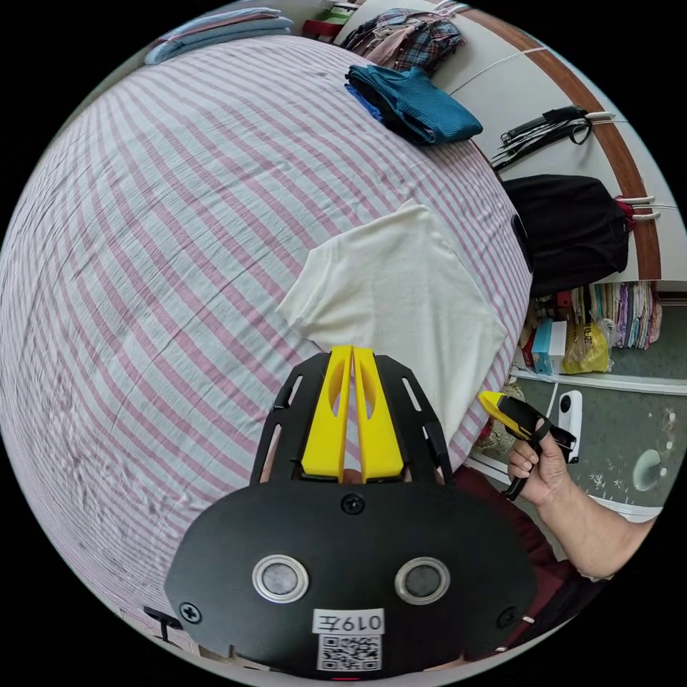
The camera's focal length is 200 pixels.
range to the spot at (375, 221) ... 18.1 cm
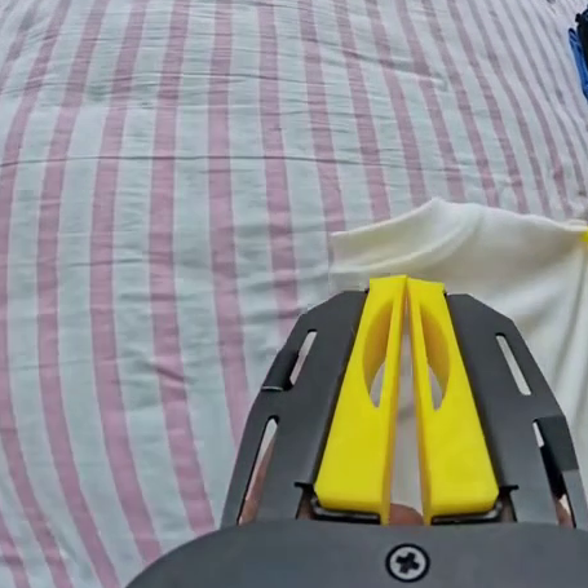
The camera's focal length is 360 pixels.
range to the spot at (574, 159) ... 24.6 cm
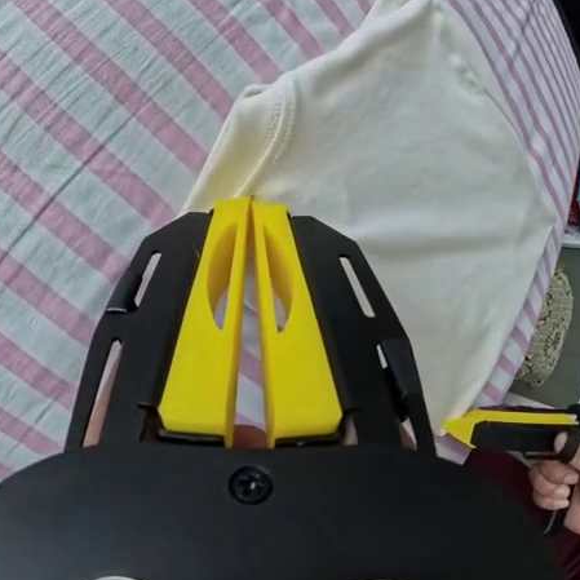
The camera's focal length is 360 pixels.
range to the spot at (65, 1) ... 10.0 cm
